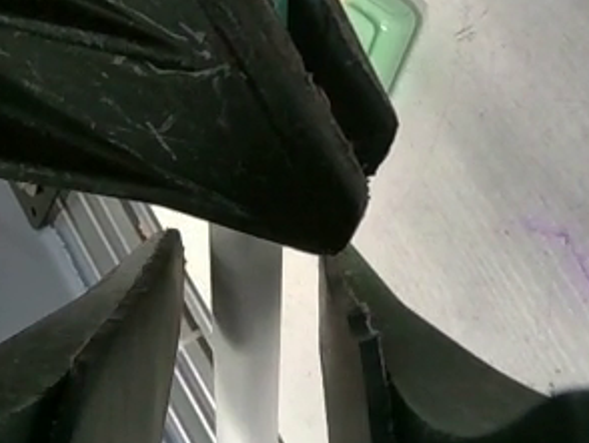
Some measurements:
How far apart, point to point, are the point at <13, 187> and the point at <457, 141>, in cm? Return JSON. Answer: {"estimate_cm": 34.7}
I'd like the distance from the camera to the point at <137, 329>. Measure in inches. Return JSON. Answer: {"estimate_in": 4.2}
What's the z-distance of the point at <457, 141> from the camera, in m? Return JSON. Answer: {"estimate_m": 0.238}
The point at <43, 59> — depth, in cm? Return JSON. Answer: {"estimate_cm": 10.4}
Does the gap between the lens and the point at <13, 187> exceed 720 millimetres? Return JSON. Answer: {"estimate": false}
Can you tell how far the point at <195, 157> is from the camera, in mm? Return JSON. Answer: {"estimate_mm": 109}
